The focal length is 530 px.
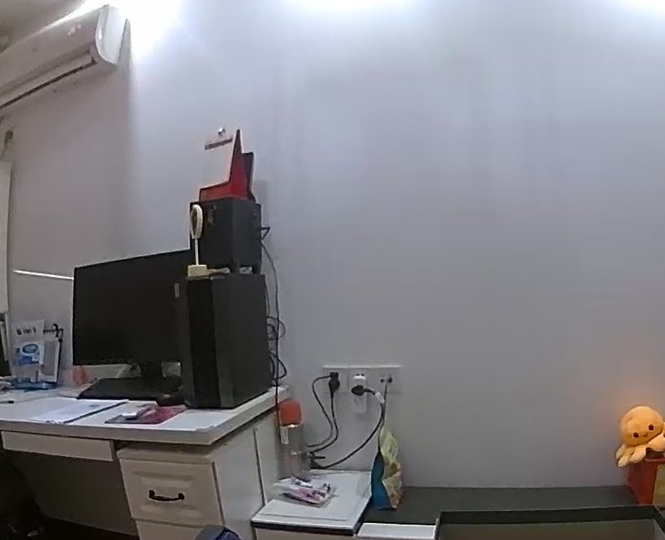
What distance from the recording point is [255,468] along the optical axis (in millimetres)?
1347

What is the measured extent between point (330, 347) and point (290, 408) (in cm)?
22.4

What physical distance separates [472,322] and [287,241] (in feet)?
2.046

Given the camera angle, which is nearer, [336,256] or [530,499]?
[530,499]

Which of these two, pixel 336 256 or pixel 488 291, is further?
pixel 336 256

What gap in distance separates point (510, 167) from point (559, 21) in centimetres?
54.4

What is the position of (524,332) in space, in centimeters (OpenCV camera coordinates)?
(55.0, 17.2, 143.7)

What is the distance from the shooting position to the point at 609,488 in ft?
4.299

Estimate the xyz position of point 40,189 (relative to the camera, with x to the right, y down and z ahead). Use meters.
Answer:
(-1.286, -0.406, 2.042)

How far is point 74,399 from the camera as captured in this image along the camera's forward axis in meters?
1.600

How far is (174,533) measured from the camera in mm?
1170

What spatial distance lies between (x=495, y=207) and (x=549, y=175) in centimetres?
18.8

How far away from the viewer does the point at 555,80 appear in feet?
4.767

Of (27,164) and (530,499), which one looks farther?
(27,164)

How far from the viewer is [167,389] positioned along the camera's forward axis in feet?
5.033

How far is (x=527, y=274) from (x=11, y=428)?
63.58 inches

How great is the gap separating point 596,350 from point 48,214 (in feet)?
7.001

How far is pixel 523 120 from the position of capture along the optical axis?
1474 mm

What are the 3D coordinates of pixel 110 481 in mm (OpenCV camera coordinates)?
(-953, 789, 1908)

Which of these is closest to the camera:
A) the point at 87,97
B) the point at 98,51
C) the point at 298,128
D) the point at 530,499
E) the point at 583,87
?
the point at 530,499

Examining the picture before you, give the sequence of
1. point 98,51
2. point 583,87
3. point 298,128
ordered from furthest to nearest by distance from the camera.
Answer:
point 98,51, point 298,128, point 583,87

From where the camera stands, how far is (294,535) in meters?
1.229

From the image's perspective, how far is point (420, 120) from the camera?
1.564m
